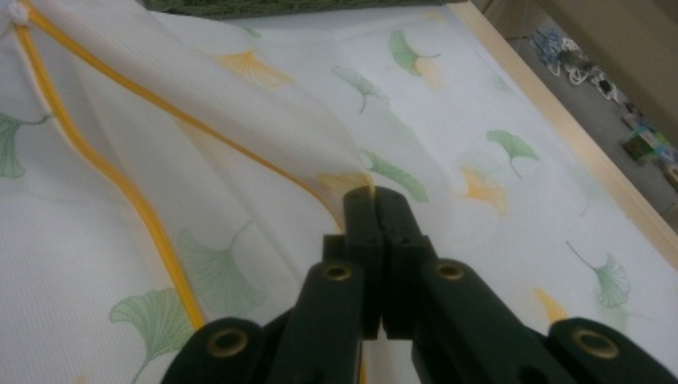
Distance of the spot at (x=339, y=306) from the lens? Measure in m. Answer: 0.061 m
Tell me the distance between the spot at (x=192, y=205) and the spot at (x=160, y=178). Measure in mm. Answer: 24 mm
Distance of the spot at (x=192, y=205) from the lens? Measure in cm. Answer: 19.7 cm
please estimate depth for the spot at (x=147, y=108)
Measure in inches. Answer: 8.1 in
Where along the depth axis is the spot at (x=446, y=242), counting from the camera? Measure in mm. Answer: 245 mm
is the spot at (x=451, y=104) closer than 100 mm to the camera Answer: no
